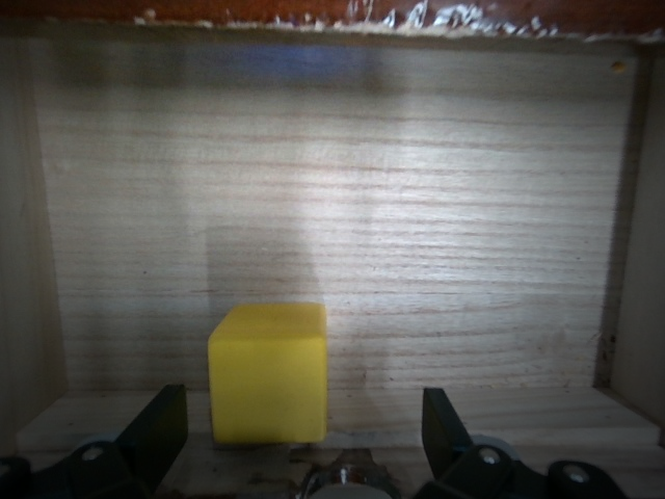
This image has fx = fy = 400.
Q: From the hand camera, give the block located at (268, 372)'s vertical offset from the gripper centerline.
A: up by 0.4 in
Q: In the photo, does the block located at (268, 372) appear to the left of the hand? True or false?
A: true
